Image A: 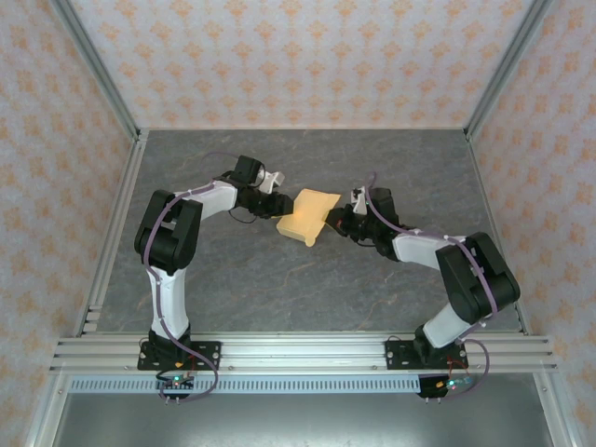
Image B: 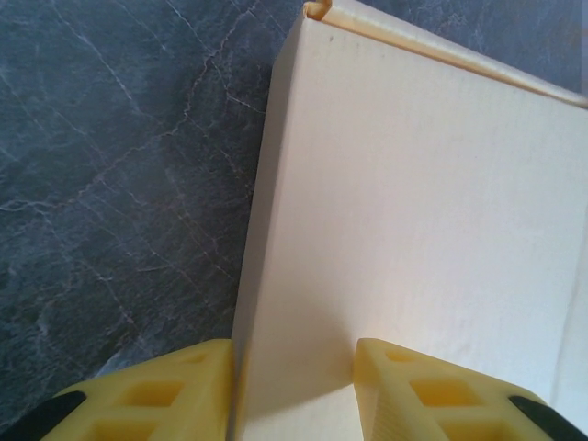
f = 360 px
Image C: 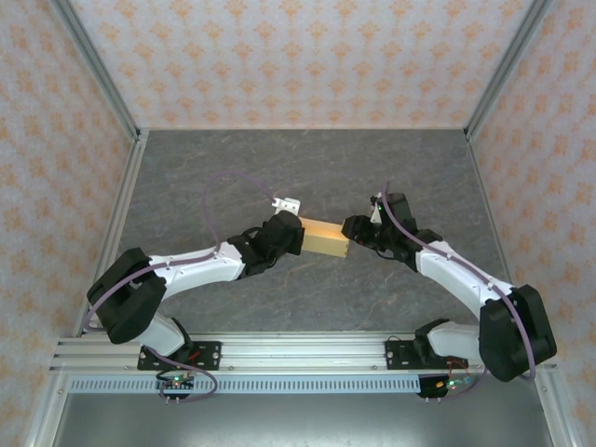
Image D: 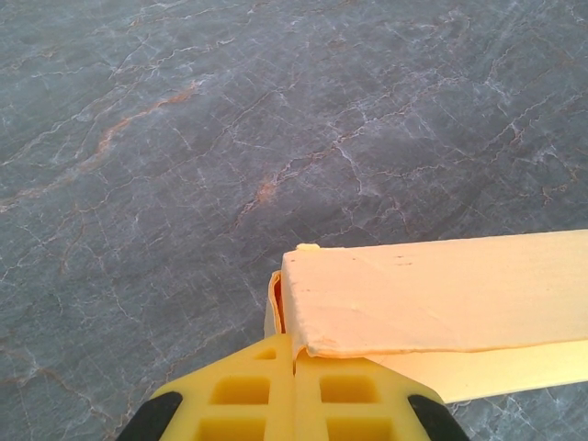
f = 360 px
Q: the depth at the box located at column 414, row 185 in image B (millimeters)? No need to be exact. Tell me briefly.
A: The depth is 97 millimeters.
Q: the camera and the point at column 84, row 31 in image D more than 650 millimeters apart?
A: No
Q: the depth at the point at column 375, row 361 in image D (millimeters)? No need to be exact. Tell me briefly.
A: The camera is 79 millimeters from the point at column 375, row 361 in image D.
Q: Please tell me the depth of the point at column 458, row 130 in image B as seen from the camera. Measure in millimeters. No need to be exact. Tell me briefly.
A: 101 millimeters or so.
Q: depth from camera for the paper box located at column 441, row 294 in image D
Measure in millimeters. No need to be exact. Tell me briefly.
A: That's 93 millimeters.
